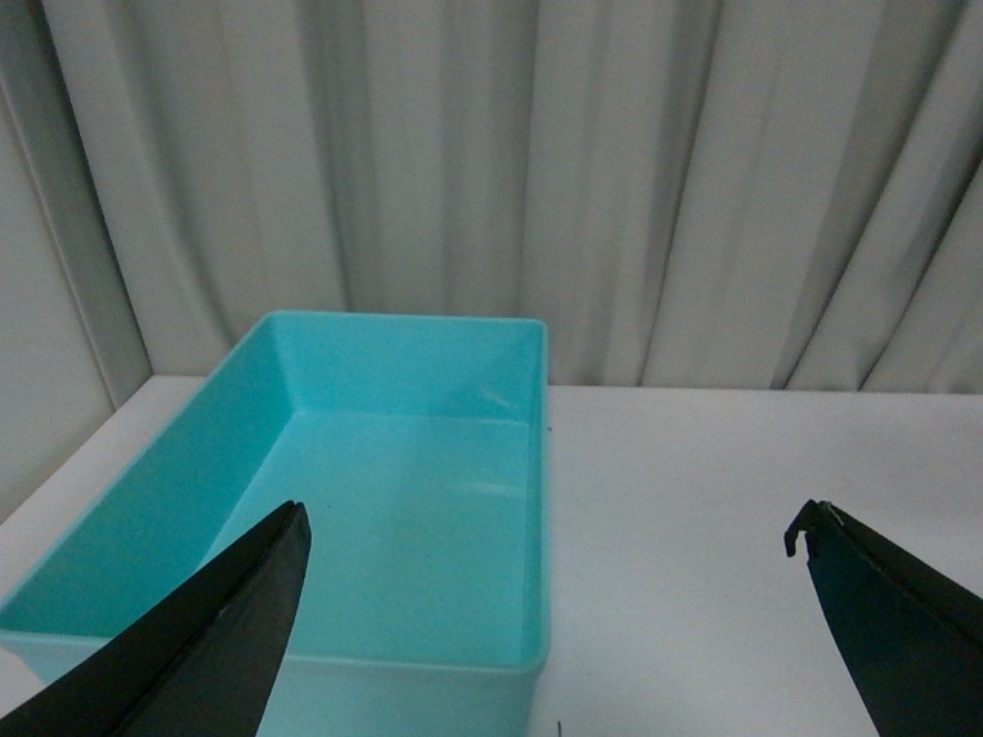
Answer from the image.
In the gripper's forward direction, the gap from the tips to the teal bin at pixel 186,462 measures 0.238 m.
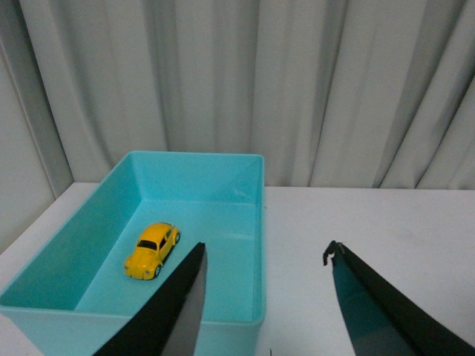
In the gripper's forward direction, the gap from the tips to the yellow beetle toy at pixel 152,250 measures 0.223 m.
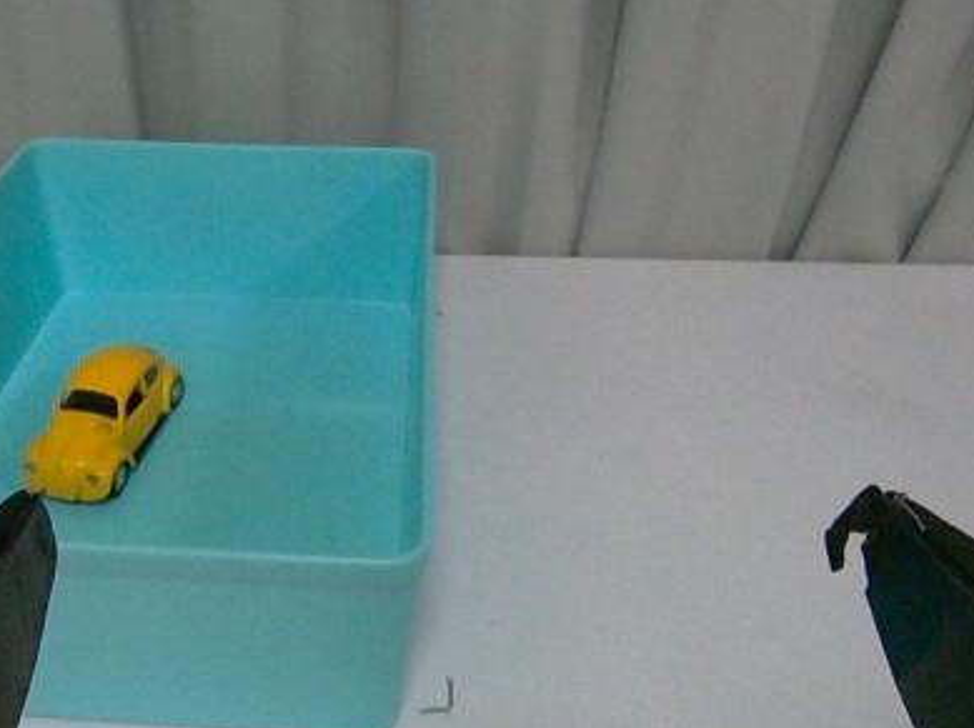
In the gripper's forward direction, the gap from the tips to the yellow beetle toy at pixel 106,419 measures 0.274 m.
